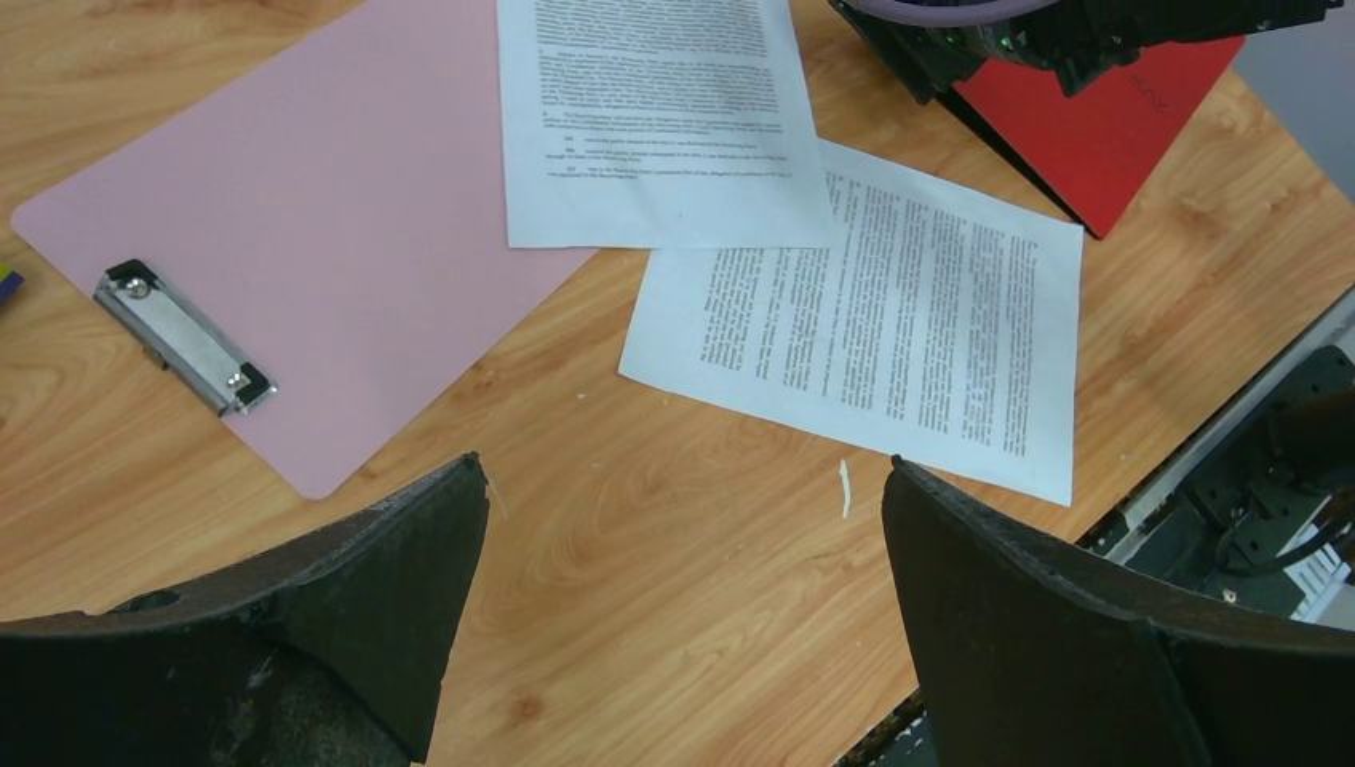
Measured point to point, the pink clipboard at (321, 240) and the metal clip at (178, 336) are 85 millimeters apart.
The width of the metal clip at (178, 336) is 31 millimeters.
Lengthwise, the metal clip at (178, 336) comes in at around 100 millimeters.
